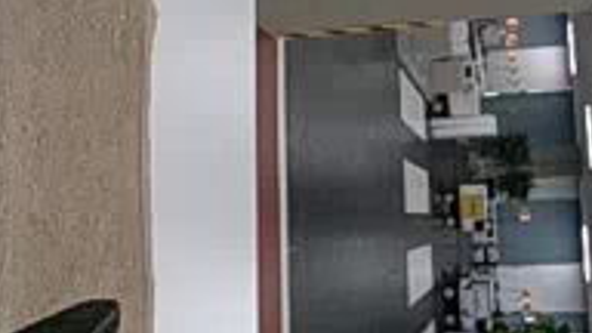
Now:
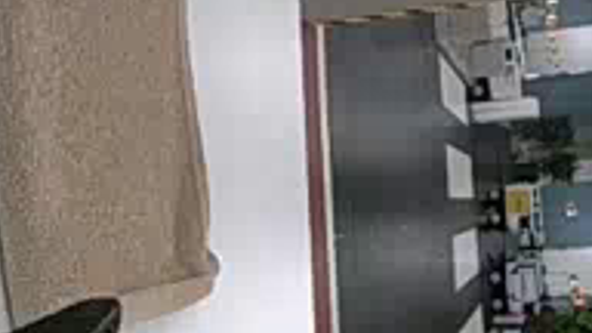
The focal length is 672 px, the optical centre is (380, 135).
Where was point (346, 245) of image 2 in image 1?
[300, 257]
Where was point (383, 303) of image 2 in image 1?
[335, 316]
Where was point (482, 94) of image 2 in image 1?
[441, 110]
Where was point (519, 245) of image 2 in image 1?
[474, 260]
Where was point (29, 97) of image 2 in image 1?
out of view
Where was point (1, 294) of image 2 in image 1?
out of view
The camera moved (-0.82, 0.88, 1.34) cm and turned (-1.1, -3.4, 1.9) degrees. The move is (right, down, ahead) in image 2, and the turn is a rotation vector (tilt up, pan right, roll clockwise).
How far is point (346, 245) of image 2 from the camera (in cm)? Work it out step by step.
In image 1: (300, 257)
Lens distortion: small
With the camera's turn undone = (300, 257) rotated by (1.1, 3.4, -1.9) degrees = (344, 245)
Disparity in x = 344 - 346 = -2 px, too small to triangulate
Estimated depth ≈ 353.4 cm
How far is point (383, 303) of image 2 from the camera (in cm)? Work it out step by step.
In image 1: (335, 316)
Lens distortion: small
With the camera's turn undone = (335, 316) rotated by (1.1, 3.4, -1.9) degrees = (381, 303)
Disparity in x = 381 - 383 = -2 px, too small to triangulate
Estimated depth ≈ 408.6 cm
